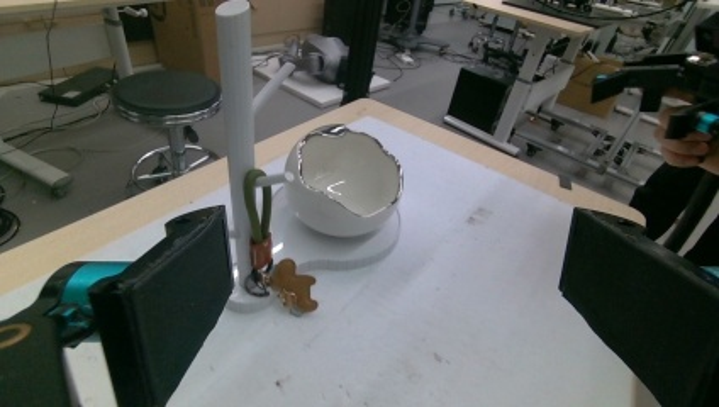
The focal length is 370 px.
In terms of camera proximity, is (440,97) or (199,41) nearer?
(199,41)

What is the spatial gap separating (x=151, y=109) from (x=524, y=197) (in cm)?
98.5

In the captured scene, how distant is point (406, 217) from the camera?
1.632 feet

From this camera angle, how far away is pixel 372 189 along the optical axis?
0.446 m

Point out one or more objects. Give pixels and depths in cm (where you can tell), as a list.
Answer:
- gingerbread-figure charm [294, 285]: 35.0 cm
- keyring [258, 241]

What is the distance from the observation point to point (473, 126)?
2.266 metres

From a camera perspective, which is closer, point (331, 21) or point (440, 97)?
point (440, 97)

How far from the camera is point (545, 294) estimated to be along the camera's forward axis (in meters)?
0.422

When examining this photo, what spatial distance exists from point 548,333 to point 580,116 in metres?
2.875

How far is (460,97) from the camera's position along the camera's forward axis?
2.246 meters

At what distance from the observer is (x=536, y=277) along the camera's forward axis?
44.2 cm

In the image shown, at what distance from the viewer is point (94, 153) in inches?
60.76

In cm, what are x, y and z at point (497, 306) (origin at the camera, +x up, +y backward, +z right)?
(-11.3, -39.9, 15.2)

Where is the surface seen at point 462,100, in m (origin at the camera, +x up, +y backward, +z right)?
(0.622, -2.250, 0.639)

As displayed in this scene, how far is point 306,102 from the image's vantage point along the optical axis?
2.286m

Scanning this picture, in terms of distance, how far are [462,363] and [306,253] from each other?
19.0cm

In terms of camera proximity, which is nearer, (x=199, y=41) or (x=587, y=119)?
(x=199, y=41)

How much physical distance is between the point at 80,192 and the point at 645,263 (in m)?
1.676
